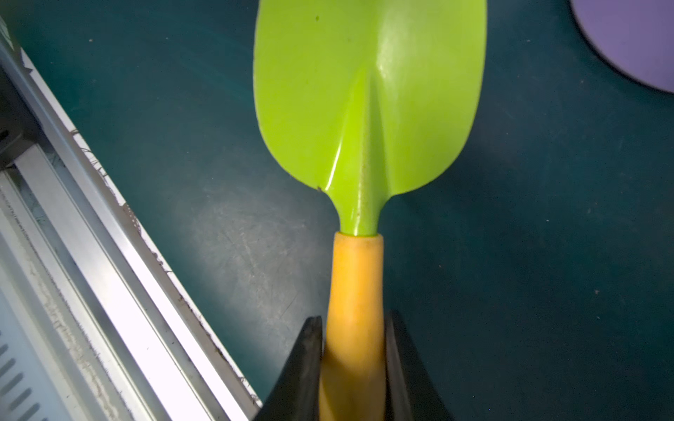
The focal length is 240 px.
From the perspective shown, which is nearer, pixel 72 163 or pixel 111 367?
pixel 111 367

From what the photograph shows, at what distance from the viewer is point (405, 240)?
0.16 meters

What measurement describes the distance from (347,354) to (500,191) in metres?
0.15

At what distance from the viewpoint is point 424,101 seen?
0.09m

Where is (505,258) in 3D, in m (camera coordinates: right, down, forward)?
(0.114, 0.038, 0.160)

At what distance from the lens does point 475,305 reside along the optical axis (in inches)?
6.15

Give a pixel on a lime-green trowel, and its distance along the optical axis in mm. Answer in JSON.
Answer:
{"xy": [368, 91], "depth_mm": 83}

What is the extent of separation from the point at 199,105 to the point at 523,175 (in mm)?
245

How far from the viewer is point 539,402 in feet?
0.48

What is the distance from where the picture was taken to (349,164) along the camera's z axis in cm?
8.4

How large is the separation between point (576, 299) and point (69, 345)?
339mm

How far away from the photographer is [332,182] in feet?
0.29

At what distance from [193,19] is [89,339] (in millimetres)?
234

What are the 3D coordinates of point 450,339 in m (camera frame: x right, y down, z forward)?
(0.074, 0.085, 0.153)

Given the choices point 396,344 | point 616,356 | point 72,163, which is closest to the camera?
point 396,344

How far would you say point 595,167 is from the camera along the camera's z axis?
168mm

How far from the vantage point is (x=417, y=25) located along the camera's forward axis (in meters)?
0.08

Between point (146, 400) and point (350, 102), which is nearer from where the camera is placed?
point (350, 102)

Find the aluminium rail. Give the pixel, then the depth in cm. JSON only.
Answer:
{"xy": [91, 225], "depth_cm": 17.1}
